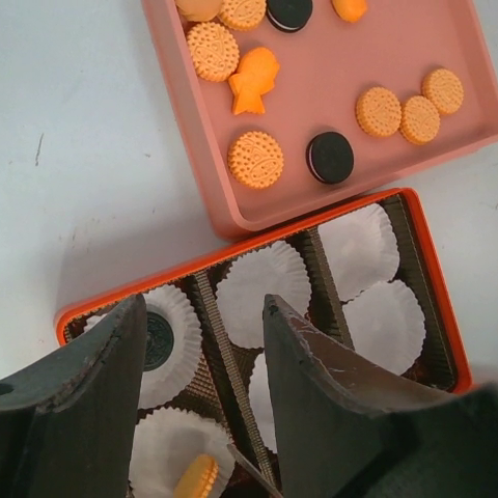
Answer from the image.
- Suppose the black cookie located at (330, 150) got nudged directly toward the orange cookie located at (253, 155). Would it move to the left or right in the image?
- left
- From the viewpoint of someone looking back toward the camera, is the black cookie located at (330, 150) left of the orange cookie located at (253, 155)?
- yes
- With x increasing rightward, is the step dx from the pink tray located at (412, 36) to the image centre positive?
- no
